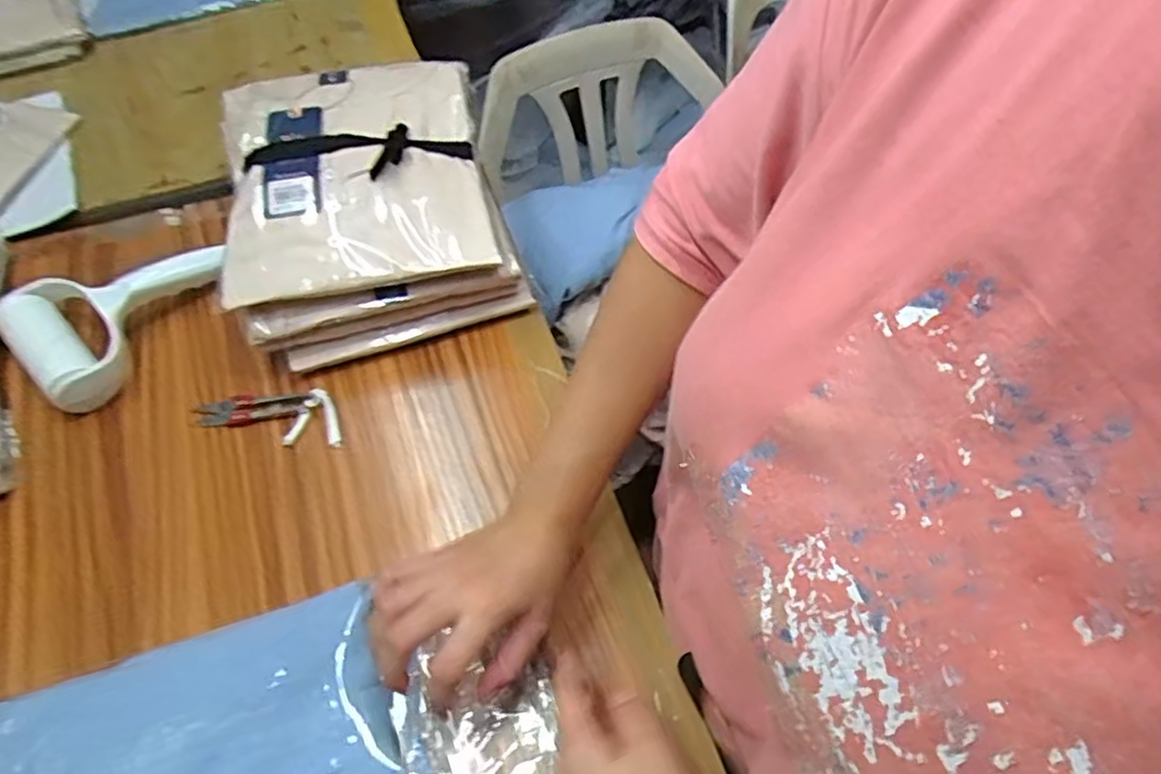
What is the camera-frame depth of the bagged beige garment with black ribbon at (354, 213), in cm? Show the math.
Opposite edges: (225, 252), (504, 252)
Actual span parallel to the image plane ≈ 23.2 cm
Span in the image = 504 − 225 = 279 px
Focal length ≈ 670 px
Distance = focal length × actual span / span in the image = 670 × 23.2 / 279 = 55.7 cm
